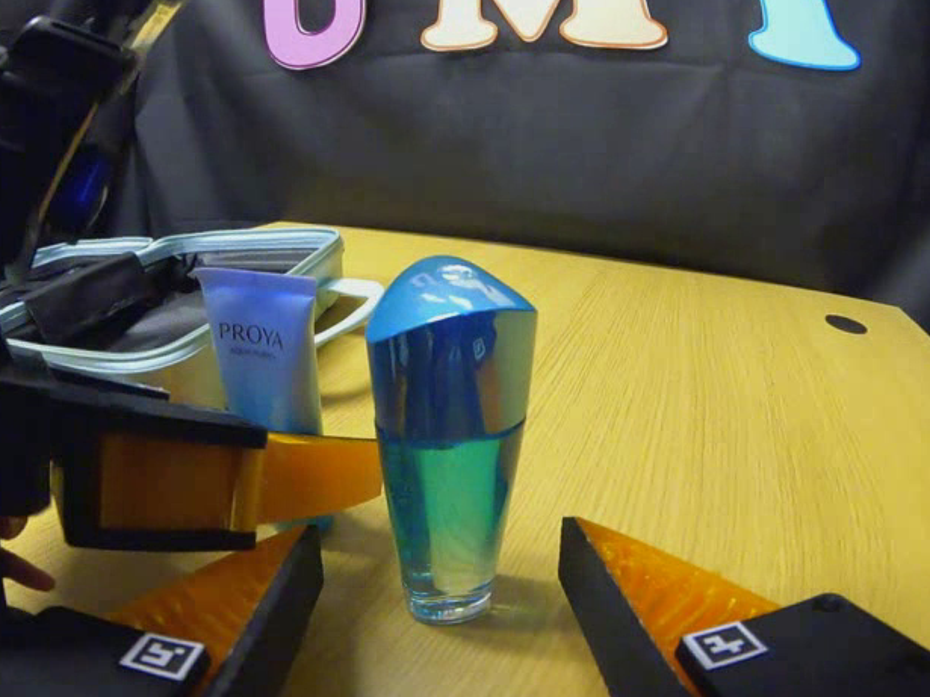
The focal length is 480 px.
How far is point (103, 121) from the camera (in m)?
0.828
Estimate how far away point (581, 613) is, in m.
0.117
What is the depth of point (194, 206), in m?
0.962
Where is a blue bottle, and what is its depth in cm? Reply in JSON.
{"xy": [454, 327], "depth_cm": 9.9}
